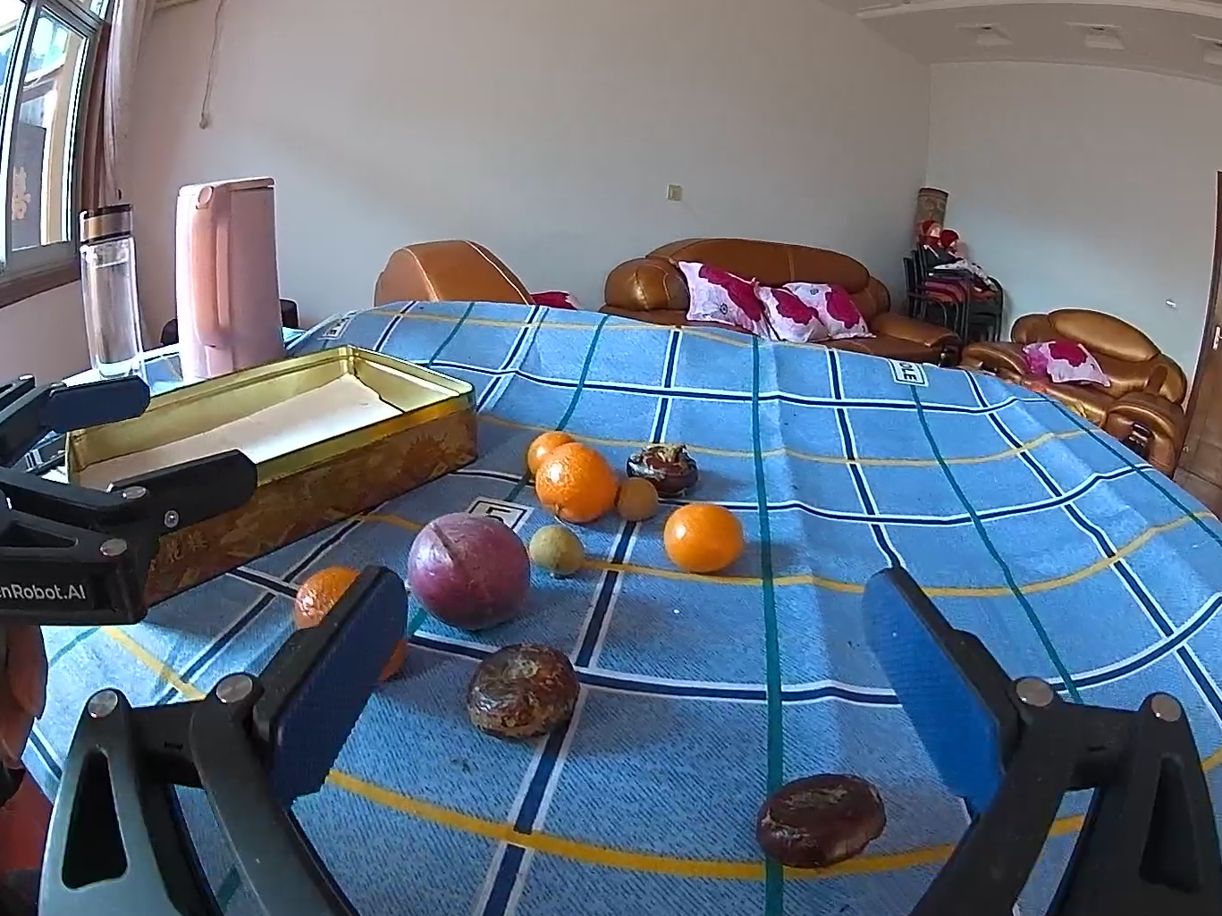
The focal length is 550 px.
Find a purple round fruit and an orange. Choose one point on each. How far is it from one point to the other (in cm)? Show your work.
Purple round fruit: pixel (470, 573), depth ≈ 20.2 cm
Orange: pixel (703, 537), depth ≈ 26.7 cm
Offset across the image ≈ 9.9 cm
Depth offset = 26.7 - 20.2 = 6.5 cm
Distance = √(offset across the image² + depth offset²) = √(9.9² + 6.5²) = 11.8 cm
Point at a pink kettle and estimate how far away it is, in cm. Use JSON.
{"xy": [226, 266], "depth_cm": 43.9}
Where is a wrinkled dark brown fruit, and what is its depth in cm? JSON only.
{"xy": [822, 819], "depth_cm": 11.6}
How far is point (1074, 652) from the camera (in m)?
0.193
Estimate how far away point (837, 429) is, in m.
0.436
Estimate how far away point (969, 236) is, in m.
3.632
